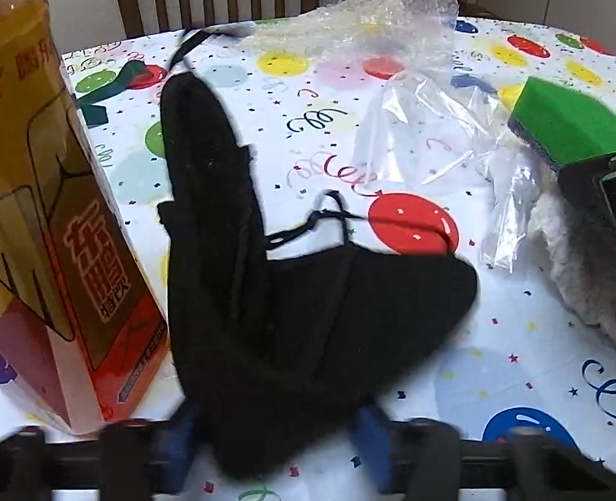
Distance of the sponge @ column 582, row 124 relative to the spot at pixel column 224, row 367?
A. 31.7 centimetres
B. 58.5 centimetres
C. 107.8 centimetres
D. 17.2 centimetres
D
Give me the range from the camera to the black drawstring pouch @ column 284, row 280.
A. 10.2 centimetres
B. 19.7 centimetres
C. 5.3 centimetres
B
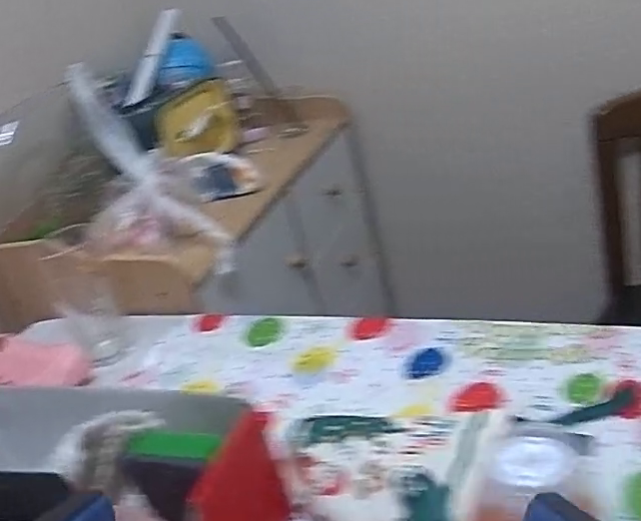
Distance of the spot at pixel column 406, row 182 relative to the spot at pixel column 439, row 121?
A. 3.0 centimetres
B. 8.1 centimetres
C. 4.9 centimetres
D. 13.5 centimetres
D
Give me the range from the camera to the spot at pixel column 235, row 373.
A. 193.2 centimetres
B. 69.6 centimetres
C. 116.0 centimetres
B
